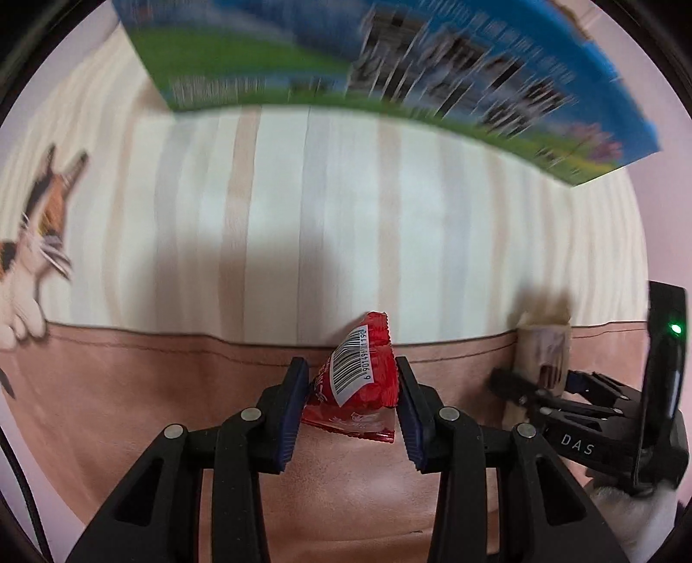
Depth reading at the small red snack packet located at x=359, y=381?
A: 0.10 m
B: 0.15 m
A
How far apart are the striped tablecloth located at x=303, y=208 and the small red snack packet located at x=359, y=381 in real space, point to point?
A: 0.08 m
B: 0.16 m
A
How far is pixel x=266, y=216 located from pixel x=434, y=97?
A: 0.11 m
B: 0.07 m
A
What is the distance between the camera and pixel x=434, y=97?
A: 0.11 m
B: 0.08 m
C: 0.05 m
A
